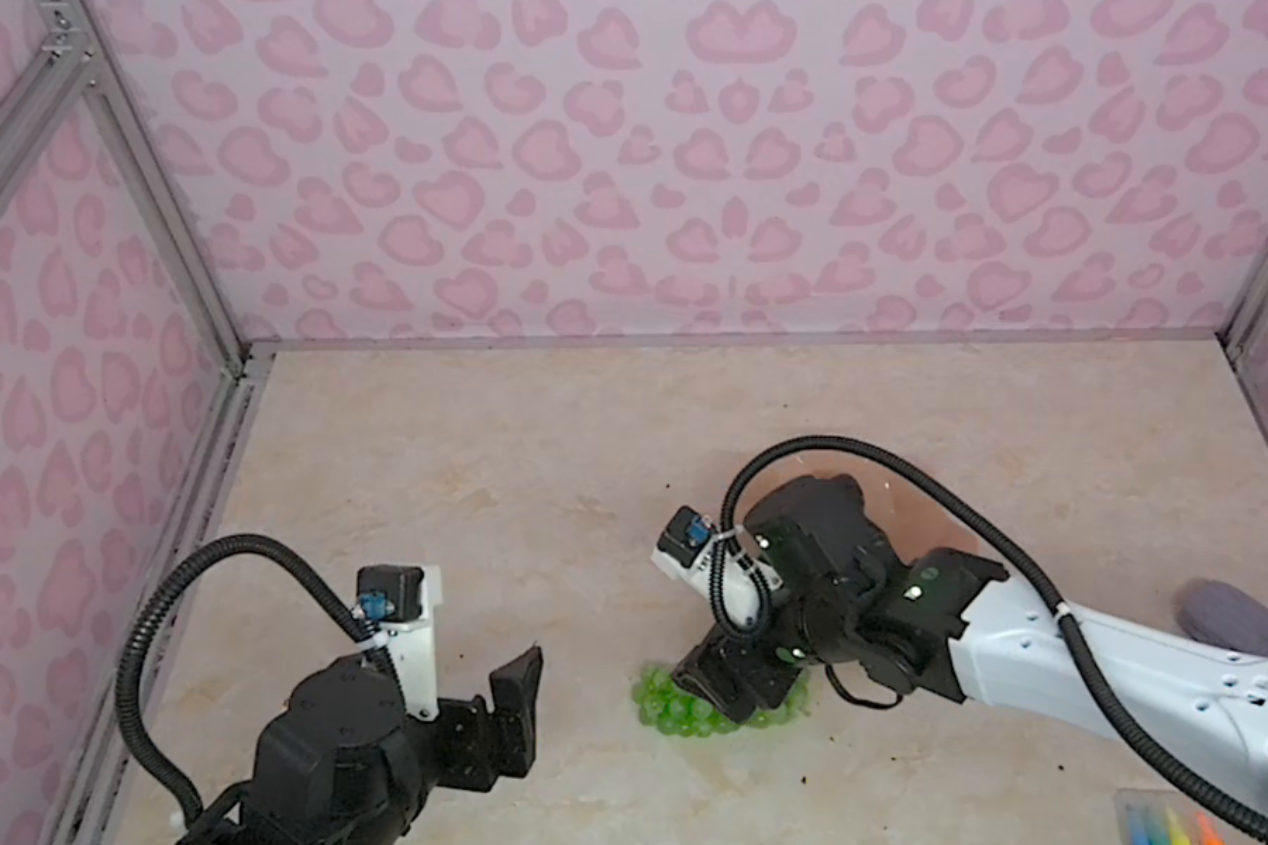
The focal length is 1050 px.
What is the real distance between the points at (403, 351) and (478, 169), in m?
0.258
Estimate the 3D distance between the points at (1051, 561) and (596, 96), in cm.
64.1
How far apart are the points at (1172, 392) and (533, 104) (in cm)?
77.6
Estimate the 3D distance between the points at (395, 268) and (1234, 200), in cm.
91.9
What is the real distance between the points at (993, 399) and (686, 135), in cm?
45.2
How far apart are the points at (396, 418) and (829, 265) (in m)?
0.516
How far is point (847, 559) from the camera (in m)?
0.655
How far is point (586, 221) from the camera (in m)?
1.145
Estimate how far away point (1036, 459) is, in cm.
112.9
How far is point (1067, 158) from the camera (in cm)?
108.2
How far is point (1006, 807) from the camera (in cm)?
89.0
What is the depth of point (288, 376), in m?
1.213
